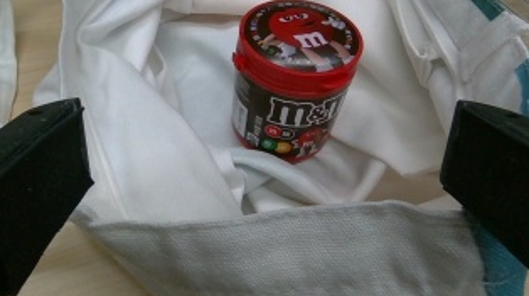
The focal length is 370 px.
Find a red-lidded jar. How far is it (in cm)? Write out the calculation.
Position in the image: (300, 44)
Edges: (232, 57), (342, 95)
Size in the image = √((342 − 232)² + (95 − 57)²) = 116 px
True size ≈ 5.8 cm
Depth = focal length × true size / size in the image = 370 × 5.8 / 116 = 18.5 cm
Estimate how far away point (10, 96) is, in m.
0.261
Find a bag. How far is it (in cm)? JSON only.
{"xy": [248, 234], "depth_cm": 10.7}
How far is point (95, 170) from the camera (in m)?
0.165
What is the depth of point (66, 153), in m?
0.084
